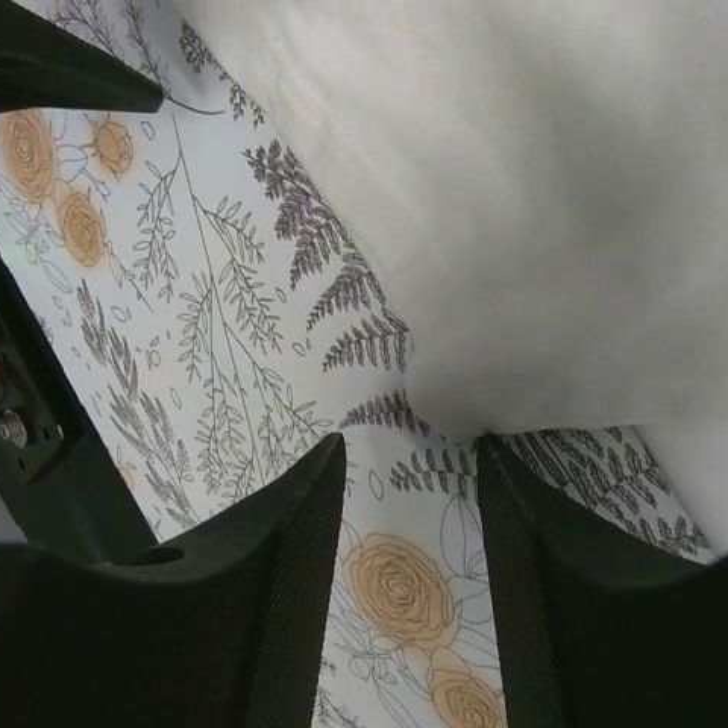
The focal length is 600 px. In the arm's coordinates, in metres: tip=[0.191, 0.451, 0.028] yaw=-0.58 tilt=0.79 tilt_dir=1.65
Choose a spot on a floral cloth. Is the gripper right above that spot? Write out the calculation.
Floral cloth: pixel (222, 326)
Where the gripper would land: (435, 431)
Offset right in the image ≈ -0.079 m
Offset up in the image ≈ 0.020 m
Image right, in the arm's axes = (cos(yaw), sin(yaw)) = (cos(-0.58), sin(-0.58)) = (0.836, -0.548)
Image up, in the arm's axes = (-sin(yaw), cos(yaw)) = (0.548, 0.836)
Move = offset right · image right + offset up · image up = -0.079 · (0.836, -0.548) + 0.020 · (0.548, 0.836) = (-0.055, 0.060) m
Target = tip + move = (0.191, 0.451) + (-0.055, 0.060) = (0.136, 0.511) m
Length of the move = √((-0.055)² + 0.060²) = 0.081 m
Lined up (within 0.02 m)? 0.081 ≥ 0.02, so no
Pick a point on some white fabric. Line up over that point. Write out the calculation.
White fabric: pixel (608, 203)
Where the gripper would land: (435, 431)
Offset right in the image ≈ 0.043 m
Offset up in the image ≈ 0.060 m
Image right, in the arm's axes = (cos(yaw), sin(yaw)) = (cos(-0.58), sin(-0.58)) = (0.836, -0.548)
Image up, in the arm's axes = (-sin(yaw), cos(yaw)) = (0.548, 0.836)
Move = offset right · image right + offset up · image up = 0.043 · (0.836, -0.548) + 0.060 · (0.548, 0.836) = (0.069, 0.027) m
Target = tip + move = (0.191, 0.451) + (0.069, 0.027) = (0.260, 0.478) m
Length of the move = √(0.069² + 0.027²) = 0.074 m
Lined up to begin with (within 0.02 m)? 0.074 ≥ 0.02, so no
